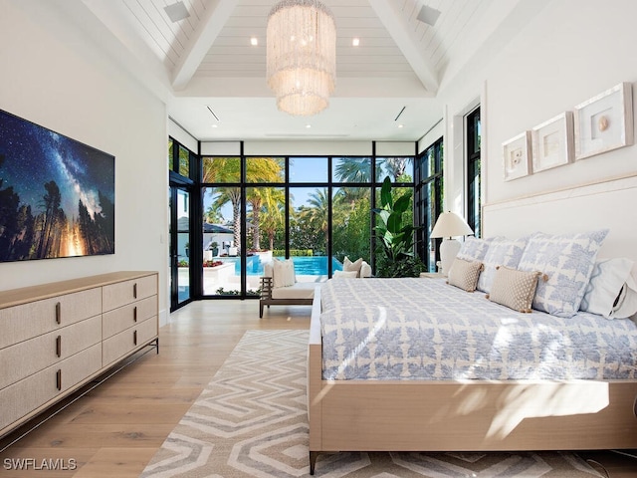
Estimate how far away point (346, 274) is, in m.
5.512
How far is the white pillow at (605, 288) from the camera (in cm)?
196.2
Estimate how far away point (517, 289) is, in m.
2.172
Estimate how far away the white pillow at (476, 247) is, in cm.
332.2
